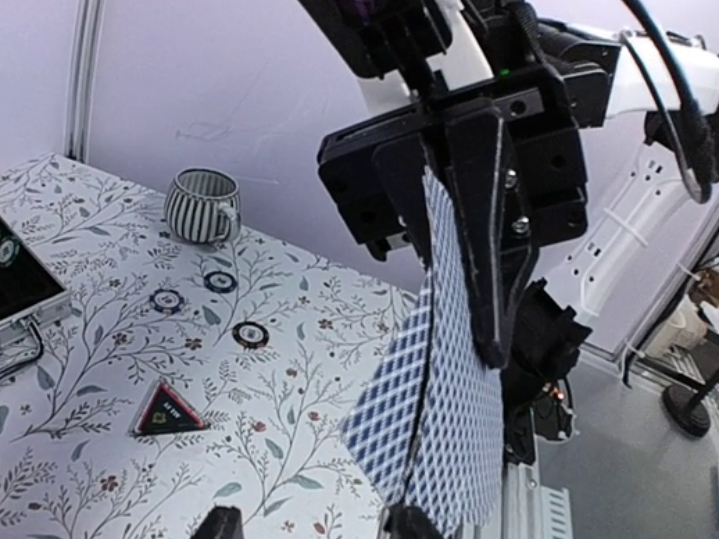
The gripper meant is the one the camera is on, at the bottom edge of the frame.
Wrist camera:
Right now, the floral cloth located at (31, 468) is 32 centimetres from the gripper tips.
